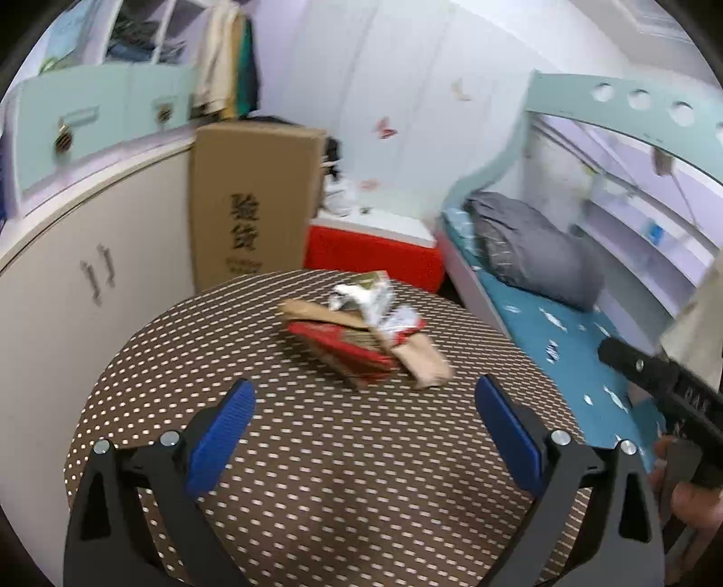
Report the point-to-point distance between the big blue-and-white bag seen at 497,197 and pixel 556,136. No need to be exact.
no big blue-and-white bag in this image
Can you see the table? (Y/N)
Y
